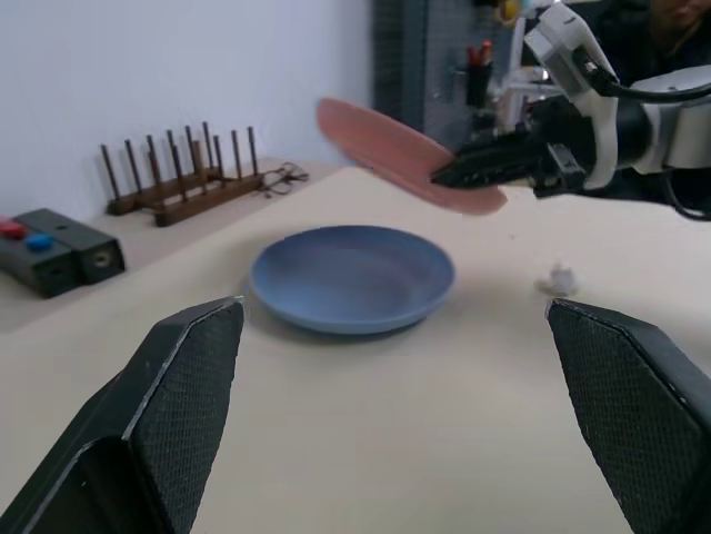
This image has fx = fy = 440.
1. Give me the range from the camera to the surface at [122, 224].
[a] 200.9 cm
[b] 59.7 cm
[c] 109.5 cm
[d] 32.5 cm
[b]
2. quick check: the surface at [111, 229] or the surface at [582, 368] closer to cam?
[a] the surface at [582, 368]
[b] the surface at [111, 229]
[a]
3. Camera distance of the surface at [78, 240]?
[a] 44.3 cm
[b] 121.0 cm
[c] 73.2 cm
[a]
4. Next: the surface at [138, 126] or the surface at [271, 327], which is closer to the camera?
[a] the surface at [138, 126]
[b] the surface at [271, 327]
[b]
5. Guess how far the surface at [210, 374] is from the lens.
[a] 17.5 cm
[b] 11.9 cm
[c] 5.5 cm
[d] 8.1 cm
[d]
